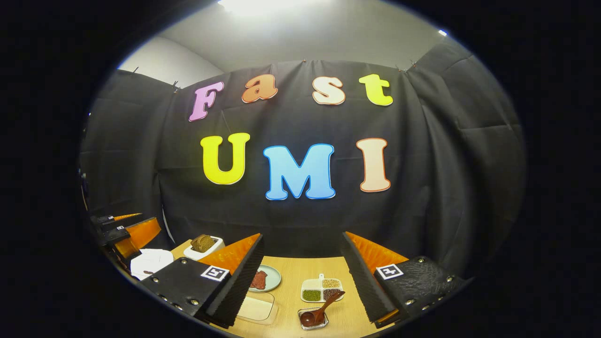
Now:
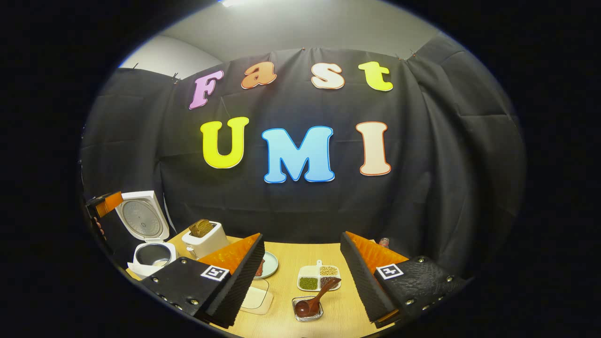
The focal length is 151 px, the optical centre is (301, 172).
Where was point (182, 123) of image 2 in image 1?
[182, 135]
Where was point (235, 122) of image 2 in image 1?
[236, 138]
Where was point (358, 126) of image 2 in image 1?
[359, 143]
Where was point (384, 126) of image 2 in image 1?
[384, 143]
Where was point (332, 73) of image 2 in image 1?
[333, 87]
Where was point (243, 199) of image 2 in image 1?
[244, 215]
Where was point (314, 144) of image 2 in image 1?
[316, 162]
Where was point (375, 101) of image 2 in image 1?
[375, 116]
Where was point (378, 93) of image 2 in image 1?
[378, 108]
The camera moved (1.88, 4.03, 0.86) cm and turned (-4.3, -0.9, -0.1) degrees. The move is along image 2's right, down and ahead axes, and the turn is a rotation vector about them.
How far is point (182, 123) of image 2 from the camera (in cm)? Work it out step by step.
Match in image 1: (182, 135)
Lens distortion: too large to triangulate
Depth: about 69.5 cm
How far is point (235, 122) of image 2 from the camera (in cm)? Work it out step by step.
Match in image 1: (236, 138)
Lens distortion: too large to triangulate
Depth: about 72.7 cm
